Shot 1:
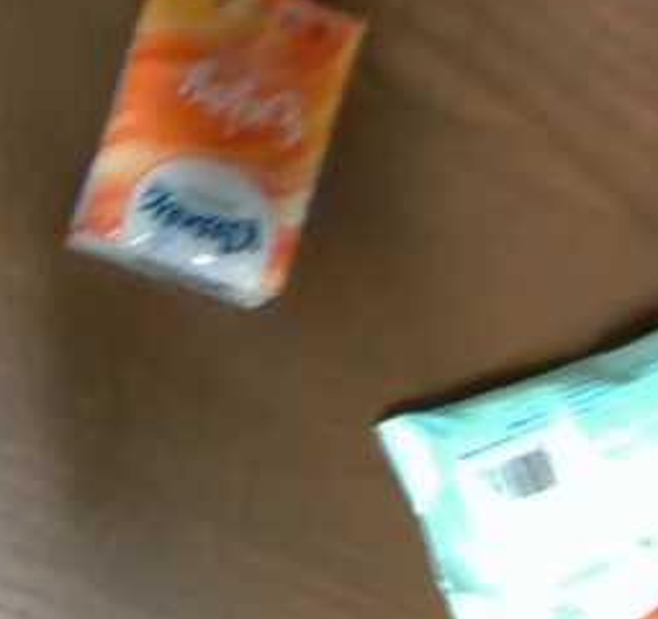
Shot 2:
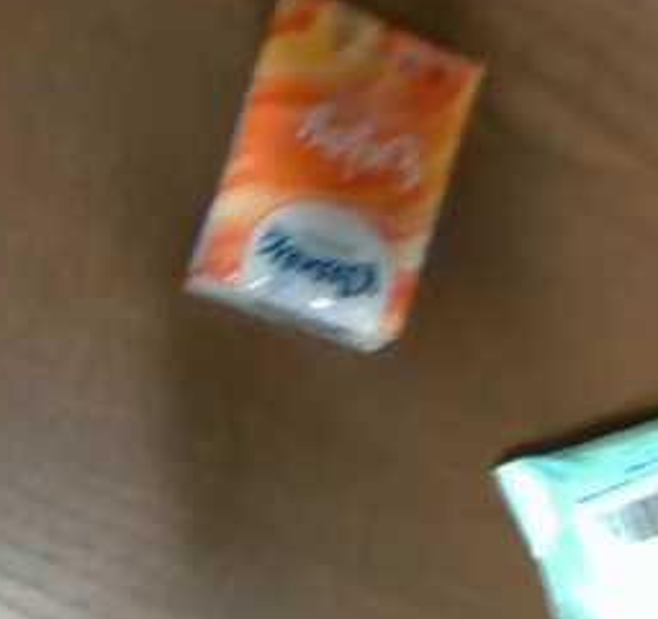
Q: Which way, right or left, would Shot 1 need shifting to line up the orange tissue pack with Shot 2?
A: Right
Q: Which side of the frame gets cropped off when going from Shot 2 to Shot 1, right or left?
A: Left
